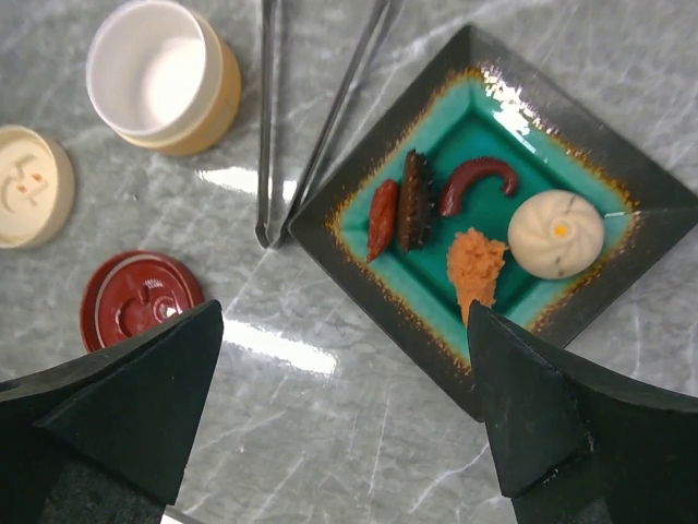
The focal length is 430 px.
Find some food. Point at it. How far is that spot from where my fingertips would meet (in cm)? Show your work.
Where the fingertips would meet: pixel (341, 313), depth ≈ 14.9 cm
Food: pixel (477, 268), depth ≈ 28.2 cm
Ahead = object depth - fingertip depth = 28.2 - 14.9 = 13.3 cm
Right of the fingertips ≈ 8.4 cm
Down from the fingertips ≈ -1.3 cm
Distance = √(ahead² + right² + down²) = √(13.3² + 8.4² + (-1.3)²) = 15.8 cm
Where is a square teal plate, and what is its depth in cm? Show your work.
Position in the image: (611, 176)
Edge pixels: (381, 328), (591, 114)
Size in pixels = √((591 - 381)² + (328 - 114)²) = 300 px
True size ≈ 20.8 cm
Distance = focal length · true size / size in pixels = 430 · 20.8 / 300 = 29.8 cm
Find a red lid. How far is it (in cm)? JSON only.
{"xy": [136, 300], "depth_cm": 38.3}
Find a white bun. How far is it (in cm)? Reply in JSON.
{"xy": [556, 231], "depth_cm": 27.0}
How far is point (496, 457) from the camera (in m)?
0.118
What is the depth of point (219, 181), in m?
0.377
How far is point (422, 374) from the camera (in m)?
0.331
